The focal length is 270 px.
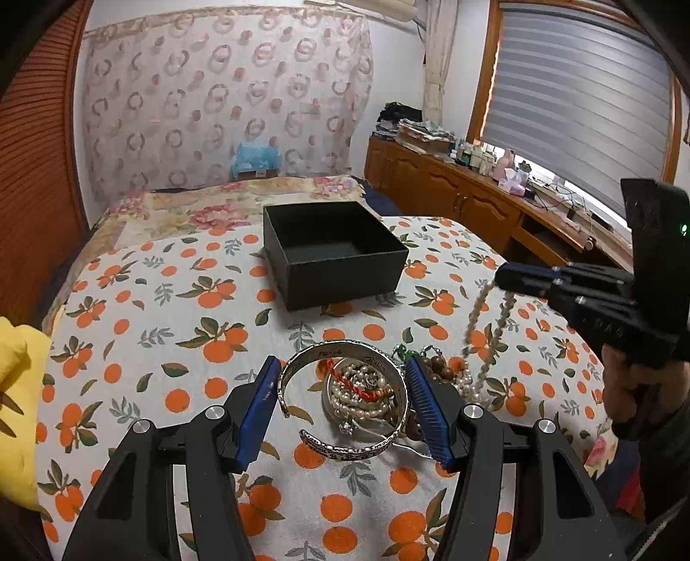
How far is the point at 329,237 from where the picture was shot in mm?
357

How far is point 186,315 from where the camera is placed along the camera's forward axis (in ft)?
0.75

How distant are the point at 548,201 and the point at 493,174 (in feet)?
1.32

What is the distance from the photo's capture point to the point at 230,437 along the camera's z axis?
0.222 ft

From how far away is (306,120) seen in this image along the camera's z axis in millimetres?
1755

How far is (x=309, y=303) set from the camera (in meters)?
0.26

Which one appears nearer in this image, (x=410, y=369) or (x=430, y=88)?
(x=410, y=369)

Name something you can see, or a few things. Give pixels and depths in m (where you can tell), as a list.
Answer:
- wide silver cuff bangle (345, 401)
- yellow cloth (17, 397)
- open black box (334, 252)
- wooden dresser (475, 203): 1.331 m
- pearl necklace (472, 325)

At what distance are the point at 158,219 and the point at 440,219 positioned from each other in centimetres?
111.8

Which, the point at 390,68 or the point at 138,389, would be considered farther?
the point at 390,68

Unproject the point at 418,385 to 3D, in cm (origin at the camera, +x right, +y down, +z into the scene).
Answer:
(2.9, 3.7, 9.9)

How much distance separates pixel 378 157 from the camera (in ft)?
6.70

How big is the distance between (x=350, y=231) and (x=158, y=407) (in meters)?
0.31

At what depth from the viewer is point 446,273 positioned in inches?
14.01

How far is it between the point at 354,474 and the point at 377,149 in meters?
2.33

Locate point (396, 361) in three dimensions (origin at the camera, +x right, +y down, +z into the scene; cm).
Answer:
(4.6, 6.1, 23.0)

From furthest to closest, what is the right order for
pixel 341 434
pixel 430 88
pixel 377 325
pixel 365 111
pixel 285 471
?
pixel 365 111 → pixel 430 88 → pixel 377 325 → pixel 341 434 → pixel 285 471

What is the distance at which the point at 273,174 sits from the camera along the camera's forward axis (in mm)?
1755
